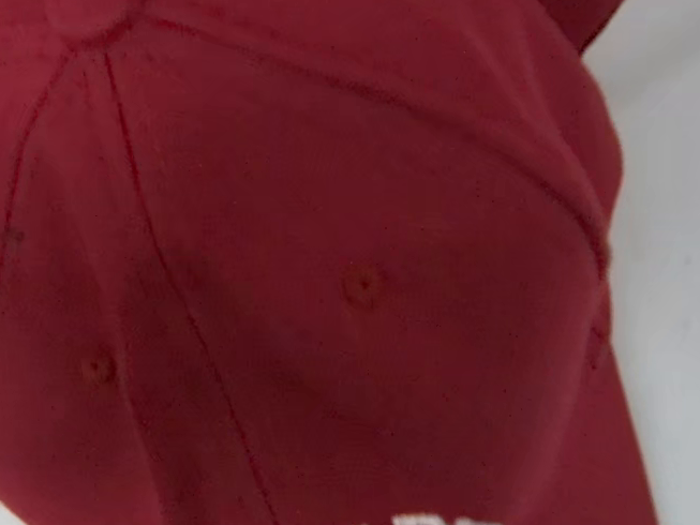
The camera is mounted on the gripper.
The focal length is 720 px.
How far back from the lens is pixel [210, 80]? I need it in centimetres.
11.3 cm
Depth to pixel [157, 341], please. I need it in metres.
0.121 m
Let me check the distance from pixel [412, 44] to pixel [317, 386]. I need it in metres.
0.057 m
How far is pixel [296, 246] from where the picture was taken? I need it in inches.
4.9 in
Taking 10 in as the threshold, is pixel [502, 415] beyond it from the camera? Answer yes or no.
no
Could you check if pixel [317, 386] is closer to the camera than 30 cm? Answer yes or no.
yes
